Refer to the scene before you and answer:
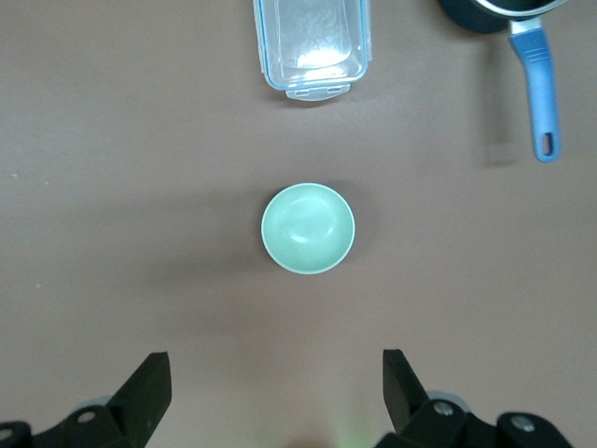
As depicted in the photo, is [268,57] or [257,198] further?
[257,198]

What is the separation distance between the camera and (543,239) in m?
0.558

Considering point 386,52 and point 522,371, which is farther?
point 522,371

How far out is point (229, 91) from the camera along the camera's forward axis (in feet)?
1.686

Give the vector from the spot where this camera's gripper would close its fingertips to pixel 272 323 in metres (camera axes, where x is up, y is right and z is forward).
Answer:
(-0.101, -0.035, 0.430)

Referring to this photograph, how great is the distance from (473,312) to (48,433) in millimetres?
604

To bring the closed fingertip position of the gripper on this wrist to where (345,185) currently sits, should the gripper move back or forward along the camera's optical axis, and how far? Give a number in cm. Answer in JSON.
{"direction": "forward", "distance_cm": 38.1}

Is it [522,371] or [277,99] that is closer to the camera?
[277,99]

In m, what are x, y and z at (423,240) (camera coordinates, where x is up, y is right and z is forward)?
(-0.023, 0.190, 0.561)

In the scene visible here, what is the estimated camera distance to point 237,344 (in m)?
0.602

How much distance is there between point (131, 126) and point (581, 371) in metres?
0.830

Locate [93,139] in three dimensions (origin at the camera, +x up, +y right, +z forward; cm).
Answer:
(12.8, -30.8, 53.3)

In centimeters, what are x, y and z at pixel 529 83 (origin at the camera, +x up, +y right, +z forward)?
(17.9, 28.9, 45.2)

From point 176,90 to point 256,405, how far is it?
1.745 feet

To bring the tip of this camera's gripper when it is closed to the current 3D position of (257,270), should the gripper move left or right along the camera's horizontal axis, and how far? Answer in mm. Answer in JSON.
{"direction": "left", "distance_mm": 58}

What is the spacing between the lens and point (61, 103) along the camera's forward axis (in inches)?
20.53

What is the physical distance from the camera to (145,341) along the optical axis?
0.598 metres

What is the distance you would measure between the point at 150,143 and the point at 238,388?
429 millimetres

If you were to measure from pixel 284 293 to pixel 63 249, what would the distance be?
0.358 meters

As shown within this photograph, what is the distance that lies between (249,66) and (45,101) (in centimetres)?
30.4

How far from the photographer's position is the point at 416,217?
554mm

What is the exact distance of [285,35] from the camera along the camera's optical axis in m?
0.465

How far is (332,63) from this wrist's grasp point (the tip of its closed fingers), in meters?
0.411

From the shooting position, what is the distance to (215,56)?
502 millimetres

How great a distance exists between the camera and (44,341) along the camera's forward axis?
601 mm
